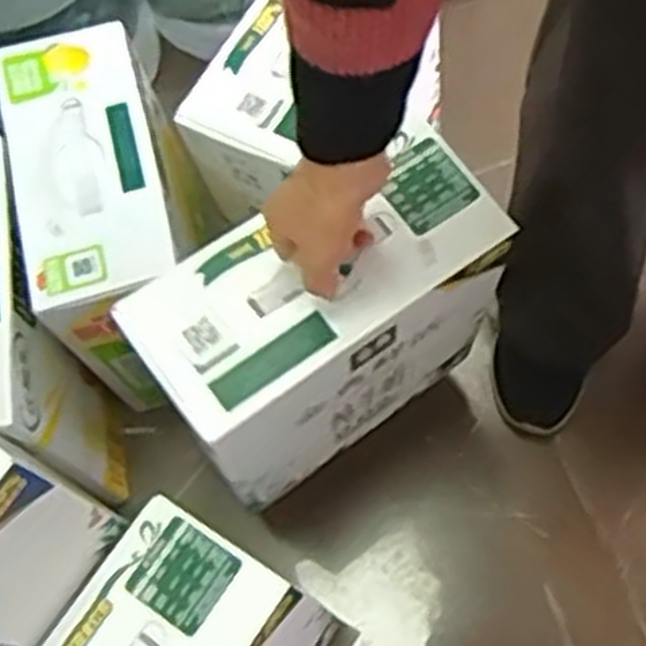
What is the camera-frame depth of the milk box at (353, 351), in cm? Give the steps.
Edges: (180, 418), (496, 202)
True size across the line of sight: about 30.8 cm
Size in pixels = sqrt((496 - 180)^2 + (418 - 202)^2) = 383 px
Focal length: about 970 px
Depth = focal length * true size / size in pixels = 970 * 30.8 / 383 = 78.0 cm
